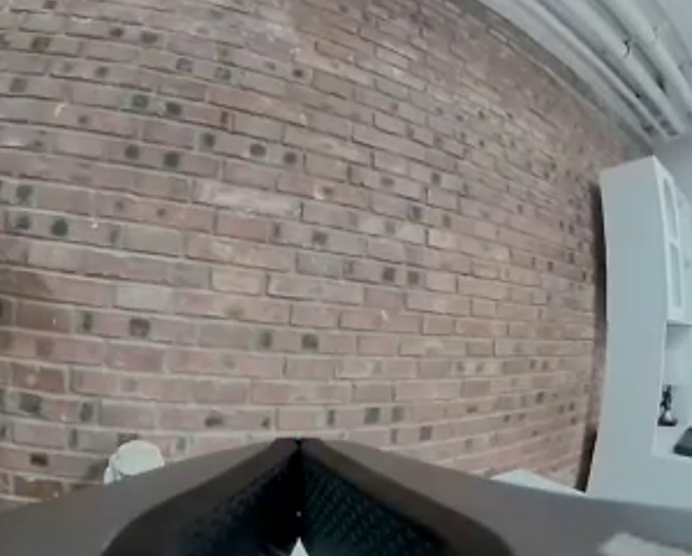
Estimate how far from the lens point [251, 133] is. Use cm.
=> 70.3
the camera and point [565, 110] less than 90 centimetres apart? Yes or no?
=> no
Camera distance of point [96, 172], in cm?
=> 54.7
